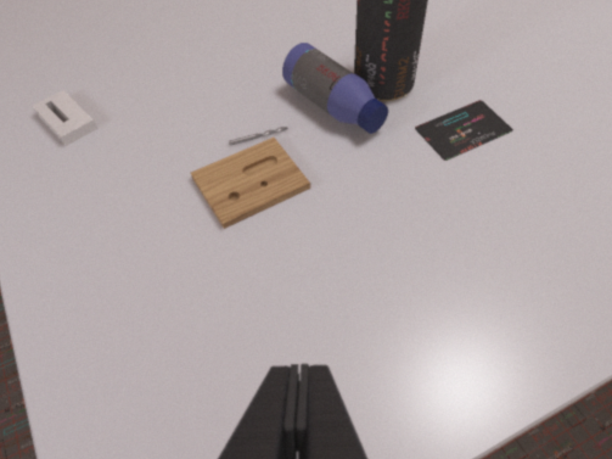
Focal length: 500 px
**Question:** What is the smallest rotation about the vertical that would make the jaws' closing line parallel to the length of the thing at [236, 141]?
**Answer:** around 19 deg

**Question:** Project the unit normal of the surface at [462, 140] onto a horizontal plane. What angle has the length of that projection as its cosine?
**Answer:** around 90 deg

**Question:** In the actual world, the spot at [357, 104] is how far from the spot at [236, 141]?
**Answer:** around 12.4 centimeters

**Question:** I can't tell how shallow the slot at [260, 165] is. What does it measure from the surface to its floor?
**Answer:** around 0.5 centimeters

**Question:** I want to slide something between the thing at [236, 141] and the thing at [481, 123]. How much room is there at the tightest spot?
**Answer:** around 12.8 centimeters

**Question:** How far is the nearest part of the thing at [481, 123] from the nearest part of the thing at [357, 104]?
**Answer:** around 3.4 centimeters

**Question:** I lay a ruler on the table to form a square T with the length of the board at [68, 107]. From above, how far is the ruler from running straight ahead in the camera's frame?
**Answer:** around 48 deg

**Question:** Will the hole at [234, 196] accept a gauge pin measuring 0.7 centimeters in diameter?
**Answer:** yep

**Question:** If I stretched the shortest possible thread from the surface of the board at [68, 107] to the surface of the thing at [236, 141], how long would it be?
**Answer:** around 13.9 centimeters

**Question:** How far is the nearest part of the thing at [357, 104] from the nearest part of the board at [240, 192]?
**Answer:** around 5.7 centimeters

